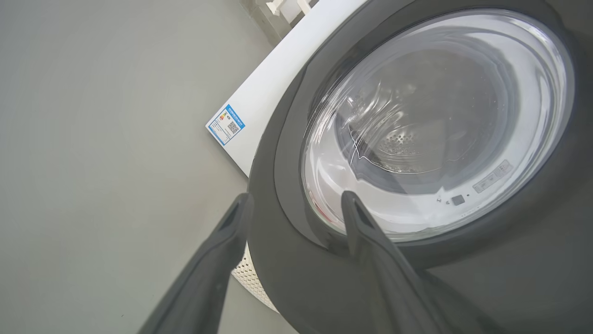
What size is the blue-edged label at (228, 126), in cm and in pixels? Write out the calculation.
True span ≈ 7.6 cm
Endpoints: (218, 115), (235, 134)
Span in pixels = √((235 - 218)² + (134 - 115)²) = 25 px
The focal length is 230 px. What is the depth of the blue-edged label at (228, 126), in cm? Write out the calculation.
Depth = focal length · true span / span in pixels = 230 · 7.6 / 25 = 69.9 cm
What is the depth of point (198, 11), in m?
0.80
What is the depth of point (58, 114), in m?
0.39
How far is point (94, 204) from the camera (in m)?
0.38
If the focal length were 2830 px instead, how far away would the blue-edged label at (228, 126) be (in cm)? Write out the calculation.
Depth = focal length · true span / span in pixels = 2830 · 7.6 / 25 = 860.3 cm
